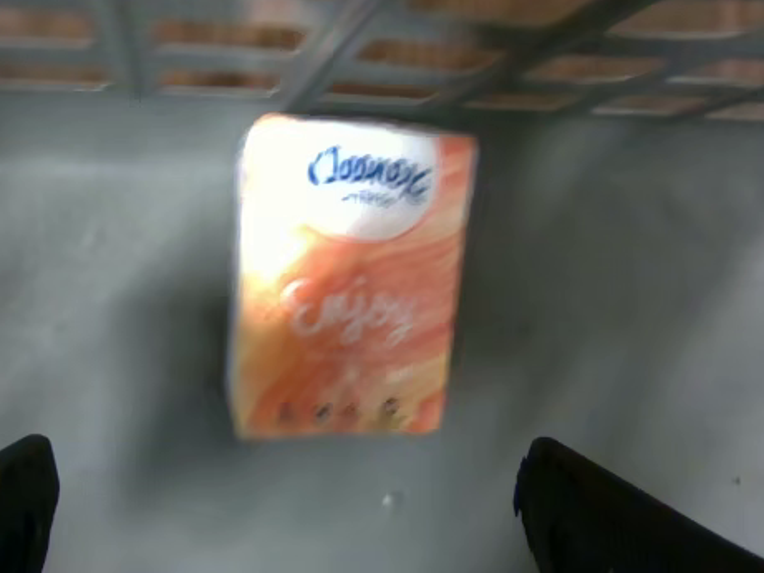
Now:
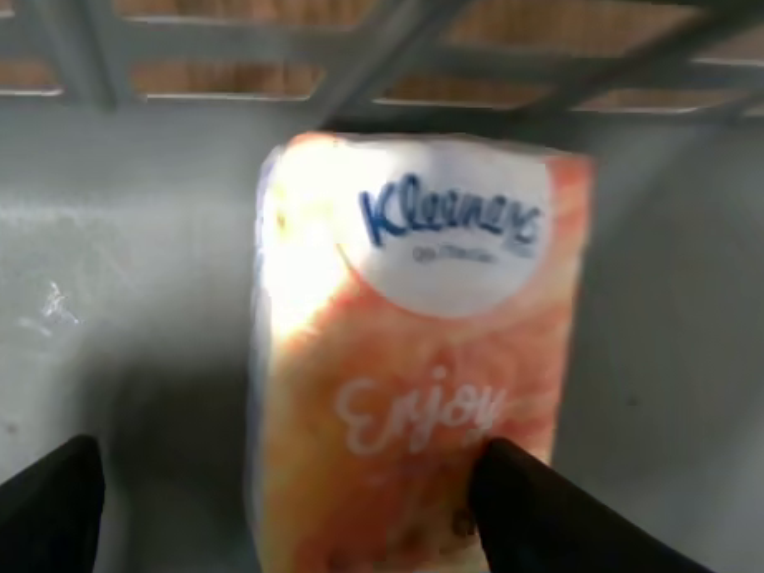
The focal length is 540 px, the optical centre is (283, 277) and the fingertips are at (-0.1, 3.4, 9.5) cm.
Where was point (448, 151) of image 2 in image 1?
[365, 128]
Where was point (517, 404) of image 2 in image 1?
[422, 311]
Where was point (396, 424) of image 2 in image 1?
[328, 316]
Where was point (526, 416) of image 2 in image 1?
[429, 321]
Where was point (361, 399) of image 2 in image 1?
[301, 295]
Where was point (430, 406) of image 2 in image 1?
[356, 306]
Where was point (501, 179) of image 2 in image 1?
[402, 148]
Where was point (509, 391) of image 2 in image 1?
[414, 300]
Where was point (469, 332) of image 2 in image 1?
[379, 252]
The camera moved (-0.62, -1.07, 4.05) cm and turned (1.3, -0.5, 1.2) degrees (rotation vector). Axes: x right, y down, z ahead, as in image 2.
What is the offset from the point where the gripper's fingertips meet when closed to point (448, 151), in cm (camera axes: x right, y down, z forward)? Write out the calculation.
Match in image 1: (365, 128)
Lens distortion: small
With the camera's turn undone = (365, 128) rotated by (-1.3, 0.5, -1.2) degrees = (366, 139)
Parallax in x = 366 − 448 = -82 px
Pixels from centre = 366 − 283 = 83 px
Depth = (focal length × move right − pixels from centre × move ahead) ÷ parallax = (540 × (-0.62) − 83 × 4.05) ÷ (-82) = (-334.8 − 336.15) ÷ (-82) = -670.95 ÷ (-82) = 8.2 cm
Right of the camera = (x − centre x) × depth ÷ focal length = (448 − 283) × 8.2 ÷ 540 = 2.5 cm
Down from the camera = (y − centre y) × depth ÷ focal length = (151 − 277) × 8.2 ÷ 540 = -1.9 cm
Offset = (right, down, depth) − fingertips = (2.5, -1.9, 8.2) − (-0.1, 3.4, 9.5) = (2.6, -5.3, -1.3) cm
Between the fingers? no
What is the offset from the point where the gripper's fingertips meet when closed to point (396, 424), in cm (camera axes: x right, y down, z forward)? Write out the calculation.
Match in image 1: (328, 316)
Lens distortion: small
With the camera's turn undone = (328, 316) rotated by (-1.3, 0.5, -1.2) degrees = (334, 327)
Parallax in y = 327 − 424 = -97 px
Pixels from centre = 327 − 277 = 50 px
Depth = (focal length × move down − pixels from centre × move ahead) ÷ parallax = (540 × (-1.07) − 50 × 4.05) ÷ (-97) = (-577.8 − 202.5) ÷ (-97) = -780.3 ÷ (-97) = 8.0 cm
Right of the camera = (x − centre x) × depth ÷ focal length = (396 − 283) × 8.0 ÷ 540 = 1.7 cm
Down from the camera = (y − centre y) × depth ÷ focal length = (424 − 277) × 8.0 ÷ 540 = 2.2 cm
Offset = (right, down, depth) − fingertips = (1.7, 2.2, 8.0) − (-0.1, 3.4, 9.5) = (1.8, -1.2, -1.5) cm
Between the fingers? maybe
